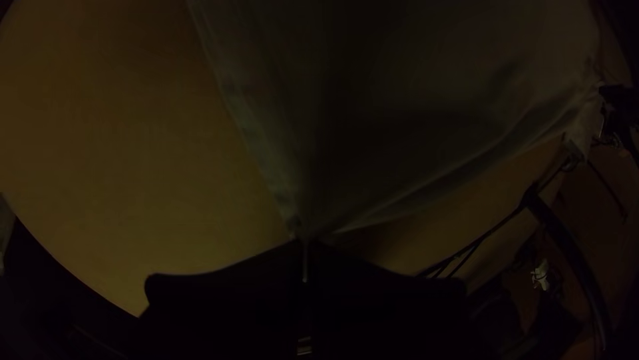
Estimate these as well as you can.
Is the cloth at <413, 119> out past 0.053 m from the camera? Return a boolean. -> True
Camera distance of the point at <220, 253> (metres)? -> 0.156 m.
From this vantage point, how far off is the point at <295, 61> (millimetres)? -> 83 mm.
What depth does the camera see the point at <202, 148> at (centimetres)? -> 10.7 cm.
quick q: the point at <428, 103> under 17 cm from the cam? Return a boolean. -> True
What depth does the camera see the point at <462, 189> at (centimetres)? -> 16.1 cm.
